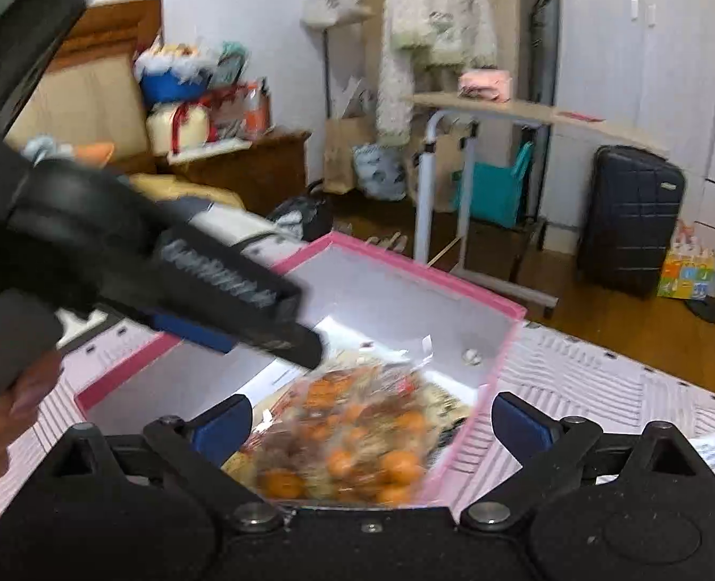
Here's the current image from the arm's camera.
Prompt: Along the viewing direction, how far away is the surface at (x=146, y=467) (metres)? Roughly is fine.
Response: 0.08 metres

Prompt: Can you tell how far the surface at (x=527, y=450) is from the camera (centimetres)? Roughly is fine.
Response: 10 centimetres

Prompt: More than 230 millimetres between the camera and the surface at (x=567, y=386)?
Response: Yes

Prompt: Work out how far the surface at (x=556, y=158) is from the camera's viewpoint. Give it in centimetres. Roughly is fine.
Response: 137 centimetres

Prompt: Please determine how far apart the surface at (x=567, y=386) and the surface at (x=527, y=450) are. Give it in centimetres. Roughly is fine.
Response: 33 centimetres

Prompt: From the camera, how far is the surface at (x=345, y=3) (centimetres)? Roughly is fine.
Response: 129 centimetres

